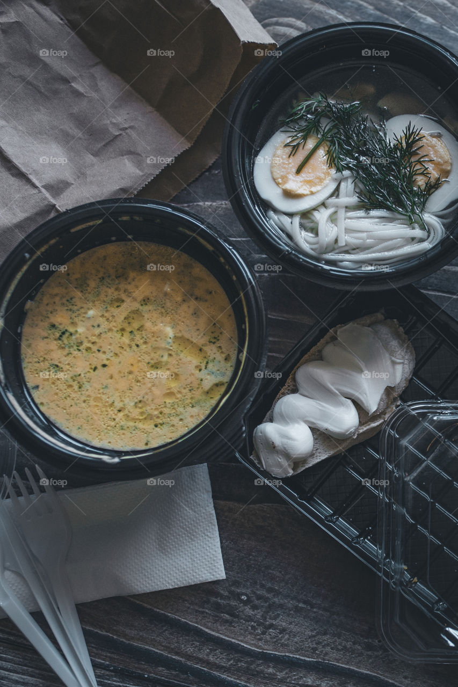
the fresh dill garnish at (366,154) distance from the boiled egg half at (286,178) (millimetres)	49
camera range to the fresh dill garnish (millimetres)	504
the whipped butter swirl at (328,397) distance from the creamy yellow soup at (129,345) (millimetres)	121
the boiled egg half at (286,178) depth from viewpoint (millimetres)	505
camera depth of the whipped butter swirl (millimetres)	499
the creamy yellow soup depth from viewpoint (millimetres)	490
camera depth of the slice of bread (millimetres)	506
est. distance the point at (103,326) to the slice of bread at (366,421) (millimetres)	166
